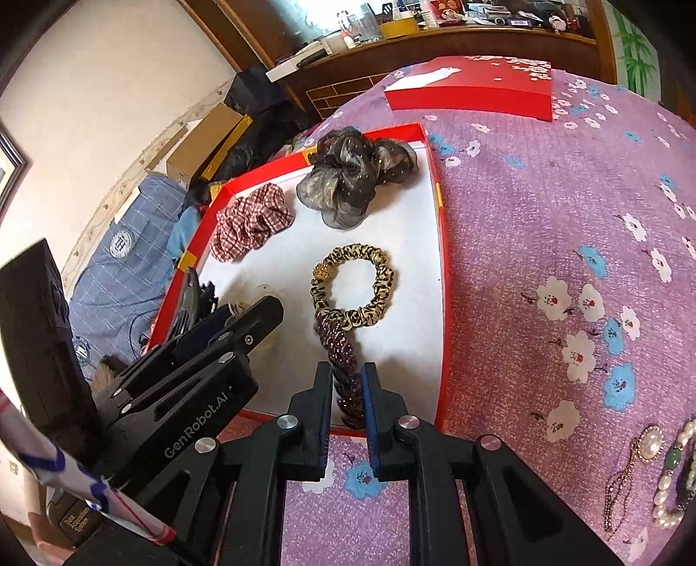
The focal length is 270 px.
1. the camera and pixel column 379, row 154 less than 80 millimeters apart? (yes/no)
no
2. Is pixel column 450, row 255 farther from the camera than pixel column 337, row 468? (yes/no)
yes
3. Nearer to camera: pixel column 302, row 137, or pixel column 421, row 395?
pixel column 421, row 395
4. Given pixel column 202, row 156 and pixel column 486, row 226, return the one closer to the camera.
pixel column 486, row 226
